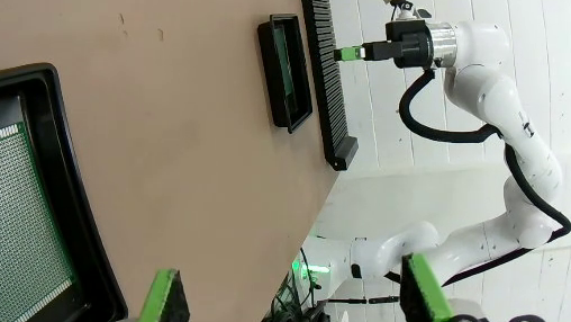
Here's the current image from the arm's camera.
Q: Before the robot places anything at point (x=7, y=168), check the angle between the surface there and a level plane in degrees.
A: 0
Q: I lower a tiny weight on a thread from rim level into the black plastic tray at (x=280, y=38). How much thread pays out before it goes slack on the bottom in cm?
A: 2.2
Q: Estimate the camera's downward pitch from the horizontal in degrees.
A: 20
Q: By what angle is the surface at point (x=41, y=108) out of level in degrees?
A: 85
